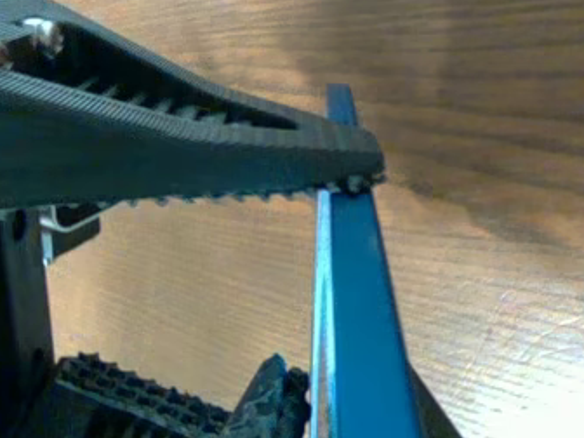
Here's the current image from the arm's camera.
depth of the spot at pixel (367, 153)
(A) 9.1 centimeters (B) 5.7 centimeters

(A) 9.1 centimeters

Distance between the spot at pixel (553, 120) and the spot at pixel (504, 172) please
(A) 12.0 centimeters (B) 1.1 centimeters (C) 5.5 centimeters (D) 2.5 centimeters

(D) 2.5 centimeters

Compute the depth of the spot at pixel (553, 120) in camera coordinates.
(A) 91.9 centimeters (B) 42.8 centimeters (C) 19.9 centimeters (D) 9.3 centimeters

(C) 19.9 centimeters

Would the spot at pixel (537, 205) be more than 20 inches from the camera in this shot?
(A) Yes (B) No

(B) No

